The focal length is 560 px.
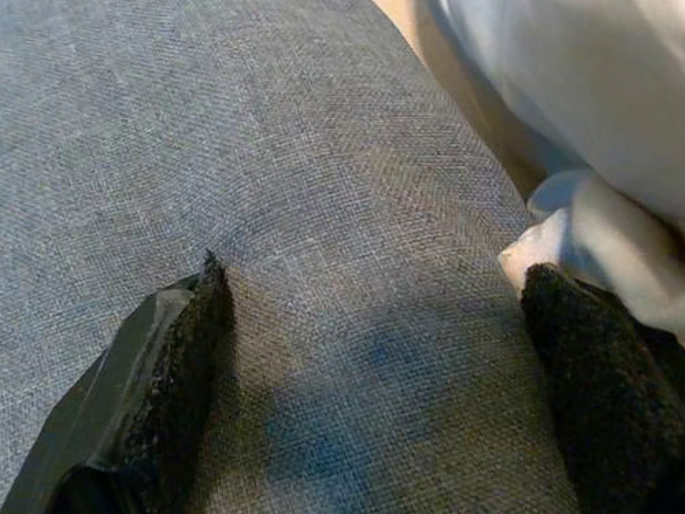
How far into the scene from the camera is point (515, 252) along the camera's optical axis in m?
0.11

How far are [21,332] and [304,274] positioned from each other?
53mm

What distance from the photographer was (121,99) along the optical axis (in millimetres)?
118

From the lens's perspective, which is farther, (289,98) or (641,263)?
(289,98)

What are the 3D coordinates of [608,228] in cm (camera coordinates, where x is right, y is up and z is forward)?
(4.6, 0.5, 9.8)

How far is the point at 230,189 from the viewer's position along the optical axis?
0.11m

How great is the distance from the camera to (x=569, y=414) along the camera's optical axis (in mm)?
88

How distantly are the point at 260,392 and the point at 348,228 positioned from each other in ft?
0.11

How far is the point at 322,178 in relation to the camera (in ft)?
0.35

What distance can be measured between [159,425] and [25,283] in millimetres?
50

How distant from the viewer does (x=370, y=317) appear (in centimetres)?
9.9

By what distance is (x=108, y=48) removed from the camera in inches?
4.89

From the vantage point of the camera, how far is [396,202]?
4.25 inches

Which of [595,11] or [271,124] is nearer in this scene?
[595,11]

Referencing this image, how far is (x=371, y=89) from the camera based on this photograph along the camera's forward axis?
0.12 meters

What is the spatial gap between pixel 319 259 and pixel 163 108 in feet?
0.16

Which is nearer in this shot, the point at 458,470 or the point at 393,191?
the point at 458,470

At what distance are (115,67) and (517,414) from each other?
10.9 cm

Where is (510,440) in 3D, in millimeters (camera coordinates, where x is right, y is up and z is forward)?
(27, -29, 91)

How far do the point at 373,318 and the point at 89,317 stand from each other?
0.171ft

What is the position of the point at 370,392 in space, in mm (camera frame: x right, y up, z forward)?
(4, -22, 93)
